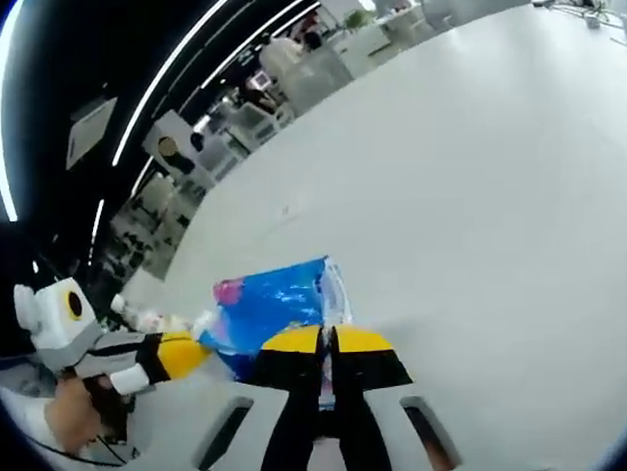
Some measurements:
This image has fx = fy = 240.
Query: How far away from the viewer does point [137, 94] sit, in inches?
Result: 115.4 inches
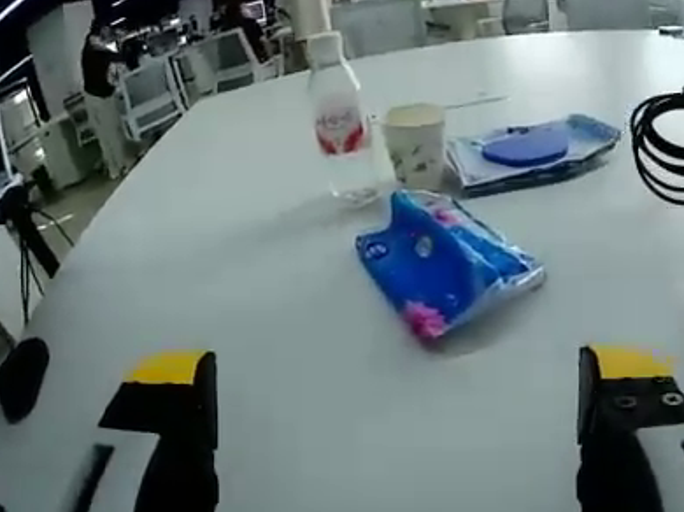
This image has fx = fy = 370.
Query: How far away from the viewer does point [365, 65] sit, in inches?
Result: 36.2 inches
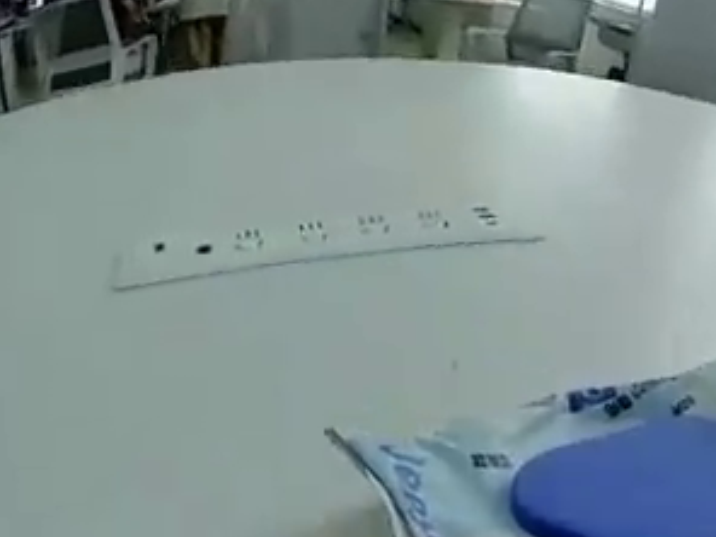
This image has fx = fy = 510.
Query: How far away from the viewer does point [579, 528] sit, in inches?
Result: 5.4 inches
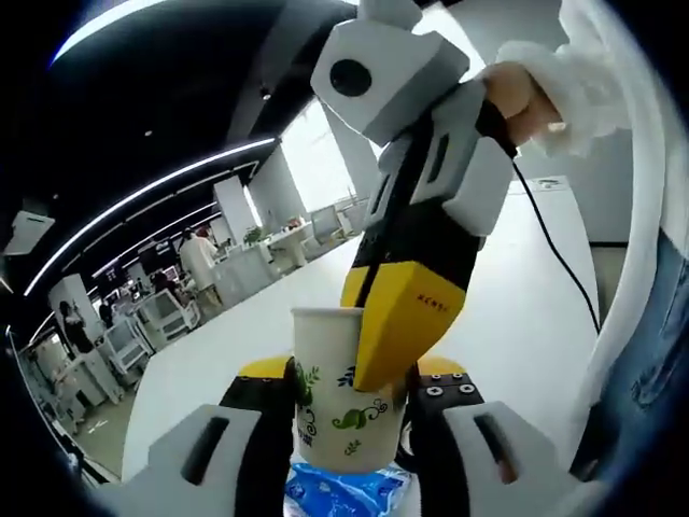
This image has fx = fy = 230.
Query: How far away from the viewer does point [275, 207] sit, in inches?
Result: 225.0 inches
